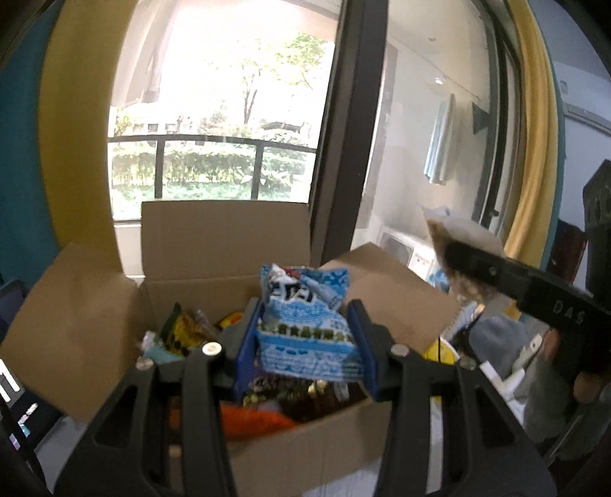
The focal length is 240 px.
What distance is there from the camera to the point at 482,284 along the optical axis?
0.117m

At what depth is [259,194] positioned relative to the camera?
187.6cm

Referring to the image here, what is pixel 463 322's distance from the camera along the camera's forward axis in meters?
0.384

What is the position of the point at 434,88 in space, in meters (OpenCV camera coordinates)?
(1.066, -1.296, 1.354)

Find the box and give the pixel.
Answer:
(94, 306)

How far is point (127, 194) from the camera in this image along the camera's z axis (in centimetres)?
130.7

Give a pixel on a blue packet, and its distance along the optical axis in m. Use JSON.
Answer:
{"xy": [305, 325], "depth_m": 0.097}

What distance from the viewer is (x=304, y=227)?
15.17 inches

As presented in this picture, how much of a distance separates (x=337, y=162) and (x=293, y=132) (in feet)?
5.666

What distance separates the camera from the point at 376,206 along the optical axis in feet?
7.348

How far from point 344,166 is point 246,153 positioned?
152.5 centimetres

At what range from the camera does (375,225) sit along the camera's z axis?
2.287 meters

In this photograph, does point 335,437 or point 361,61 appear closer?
point 335,437

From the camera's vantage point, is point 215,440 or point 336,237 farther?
point 336,237

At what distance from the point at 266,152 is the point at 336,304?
6.043 ft

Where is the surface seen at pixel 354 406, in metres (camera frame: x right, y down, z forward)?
(0.044, 0.139, 0.167)

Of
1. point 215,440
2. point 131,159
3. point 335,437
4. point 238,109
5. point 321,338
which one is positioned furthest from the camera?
point 238,109

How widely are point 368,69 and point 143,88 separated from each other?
85.8 centimetres

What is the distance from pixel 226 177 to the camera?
5.505 ft
